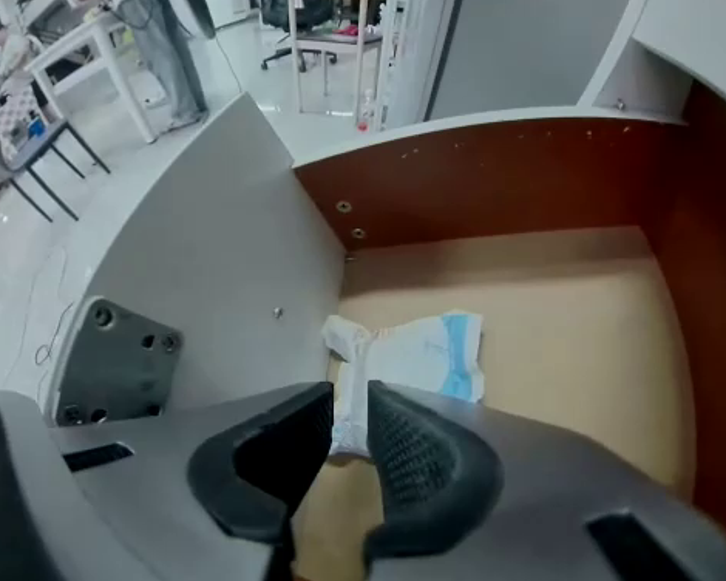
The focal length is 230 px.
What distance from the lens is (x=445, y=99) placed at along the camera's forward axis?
0.378m

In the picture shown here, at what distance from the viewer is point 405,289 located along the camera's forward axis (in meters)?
0.218

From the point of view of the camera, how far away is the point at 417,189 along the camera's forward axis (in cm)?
16.1

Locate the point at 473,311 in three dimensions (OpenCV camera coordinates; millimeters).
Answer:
(93, 19, 191)

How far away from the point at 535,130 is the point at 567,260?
0.393 feet

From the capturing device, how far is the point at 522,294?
0.179m

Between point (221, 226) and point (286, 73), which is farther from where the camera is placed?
point (286, 73)

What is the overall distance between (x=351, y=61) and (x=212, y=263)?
2.722m

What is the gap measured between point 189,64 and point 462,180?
1726mm

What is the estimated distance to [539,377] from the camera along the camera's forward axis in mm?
157

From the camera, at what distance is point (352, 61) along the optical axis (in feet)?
5.489

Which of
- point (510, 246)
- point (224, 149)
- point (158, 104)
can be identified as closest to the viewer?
point (224, 149)

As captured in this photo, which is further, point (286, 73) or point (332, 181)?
point (286, 73)

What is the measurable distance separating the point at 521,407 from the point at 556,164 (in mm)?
175

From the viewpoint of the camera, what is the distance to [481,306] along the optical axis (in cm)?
19.0

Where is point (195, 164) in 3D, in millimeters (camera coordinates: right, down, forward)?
(-91, -66, 98)

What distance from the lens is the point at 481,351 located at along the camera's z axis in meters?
0.180

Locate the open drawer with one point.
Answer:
(576,331)
